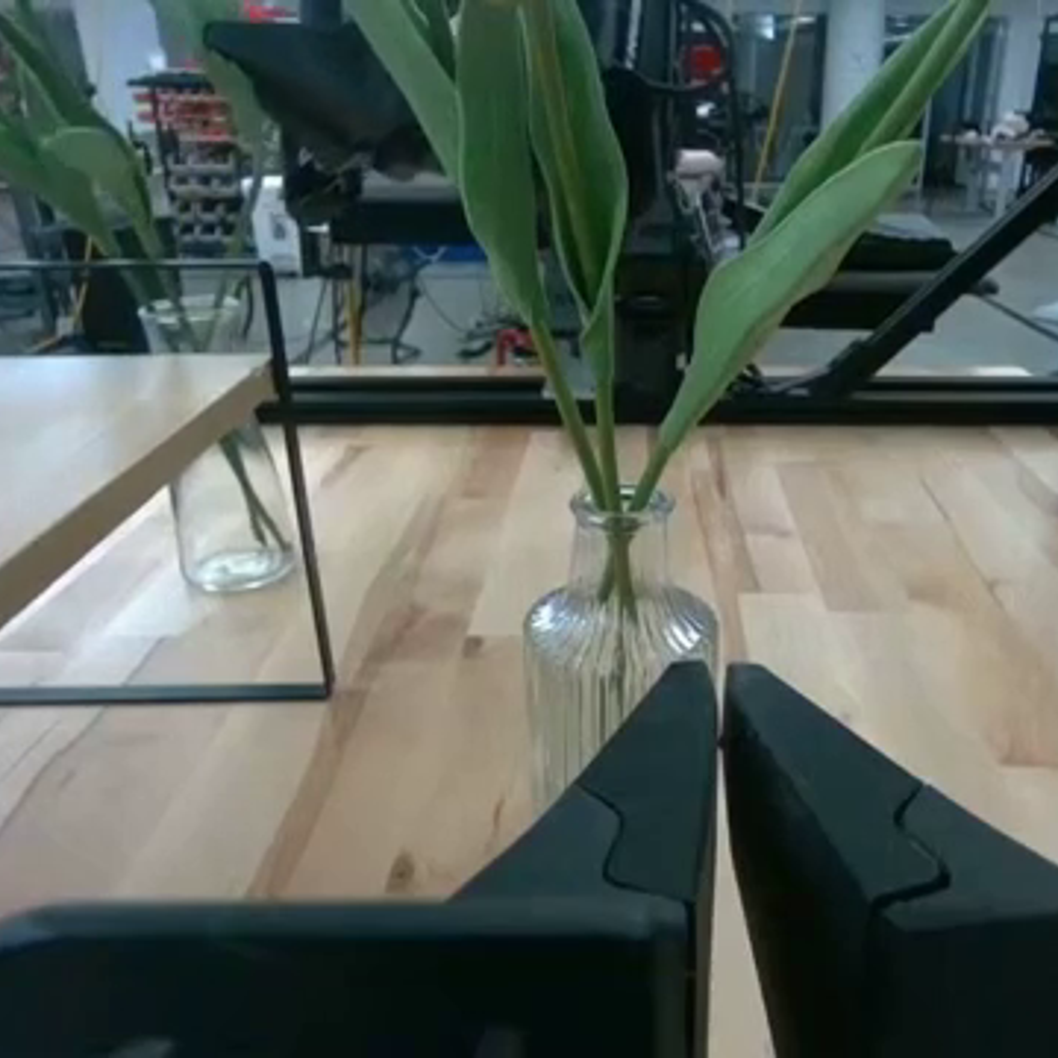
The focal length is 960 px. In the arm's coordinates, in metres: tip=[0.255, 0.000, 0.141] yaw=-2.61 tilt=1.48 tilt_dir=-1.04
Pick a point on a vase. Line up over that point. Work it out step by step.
Vase: at (615, 627)
Where the gripper would land: below the picture
Error right in the picture ≈ -0.016 m
Error up in the picture ≈ 0.135 m
Picture right, in the arm's axes = (cos(yaw), sin(yaw)) = (cos(-2.61), sin(-2.61)) = (-0.862, -0.507)
Picture up, in the arm's axes = (-sin(yaw), cos(yaw)) = (0.507, -0.862)
Move = error right · picture right + error up · picture up = -0.016 · (-0.862, -0.507) + 0.135 · (0.507, -0.862) = (0.082, -0.108) m
Goal = tip + move = (0.255, 0.000) + (0.082, -0.108) = (0.337, -0.108) m
Length of the move = √(0.082² + (-0.108)²) = 0.136 m
Lined up before moving (within 0.02 m)? 0.136 ≥ 0.02, so no
